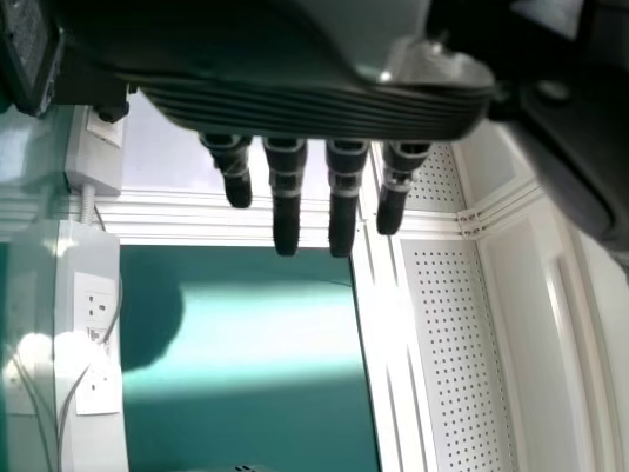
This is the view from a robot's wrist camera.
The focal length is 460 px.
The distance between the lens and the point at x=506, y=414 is 0.78 m.
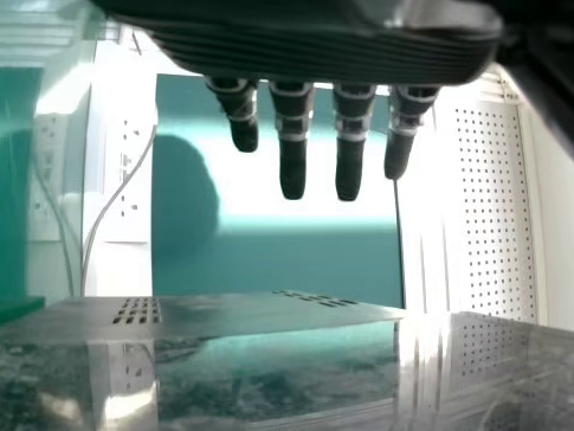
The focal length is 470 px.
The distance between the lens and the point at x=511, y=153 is 0.77 m.
